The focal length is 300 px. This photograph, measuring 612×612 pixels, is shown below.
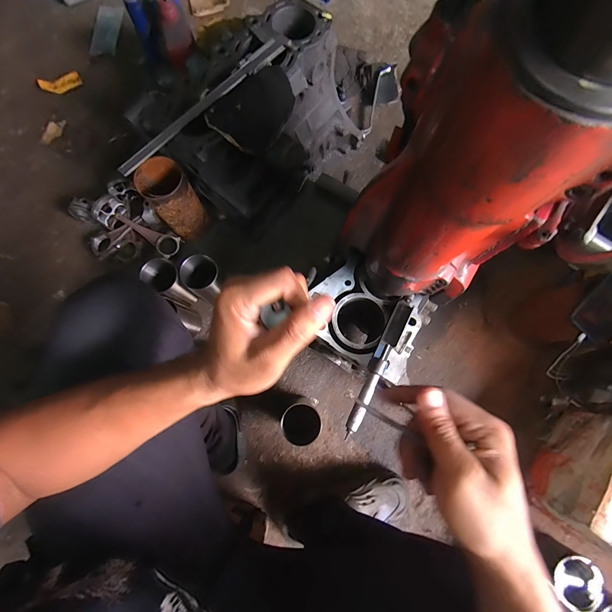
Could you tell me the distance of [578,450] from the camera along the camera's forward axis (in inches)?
23.77

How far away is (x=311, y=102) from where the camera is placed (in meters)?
0.702

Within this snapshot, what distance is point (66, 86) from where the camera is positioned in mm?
859

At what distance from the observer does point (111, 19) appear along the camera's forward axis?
0.898 metres

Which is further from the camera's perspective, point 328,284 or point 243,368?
point 328,284

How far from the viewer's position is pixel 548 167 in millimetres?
153

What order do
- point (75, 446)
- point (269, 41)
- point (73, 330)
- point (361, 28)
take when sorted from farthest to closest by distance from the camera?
1. point (361, 28)
2. point (269, 41)
3. point (73, 330)
4. point (75, 446)

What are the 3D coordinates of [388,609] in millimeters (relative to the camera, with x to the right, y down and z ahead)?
(105, 385, 385)

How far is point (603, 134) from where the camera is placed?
133 millimetres

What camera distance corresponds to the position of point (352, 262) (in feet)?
1.590

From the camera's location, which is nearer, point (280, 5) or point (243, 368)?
point (243, 368)

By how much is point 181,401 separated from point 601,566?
95.9 cm

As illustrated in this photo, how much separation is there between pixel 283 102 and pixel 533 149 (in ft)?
1.831

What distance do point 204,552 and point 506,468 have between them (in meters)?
0.344

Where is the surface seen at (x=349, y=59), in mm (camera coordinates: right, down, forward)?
(128, -731, 899)

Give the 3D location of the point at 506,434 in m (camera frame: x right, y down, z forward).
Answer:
(0.142, 0.091, 0.215)

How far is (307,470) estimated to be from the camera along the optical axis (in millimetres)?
674

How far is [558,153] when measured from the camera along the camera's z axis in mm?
146

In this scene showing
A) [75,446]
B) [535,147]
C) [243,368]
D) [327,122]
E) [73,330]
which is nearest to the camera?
[535,147]

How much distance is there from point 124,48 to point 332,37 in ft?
2.140

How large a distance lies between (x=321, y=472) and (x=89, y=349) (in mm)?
544

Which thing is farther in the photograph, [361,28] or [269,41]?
[361,28]

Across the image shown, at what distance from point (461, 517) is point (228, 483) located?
1.965 ft
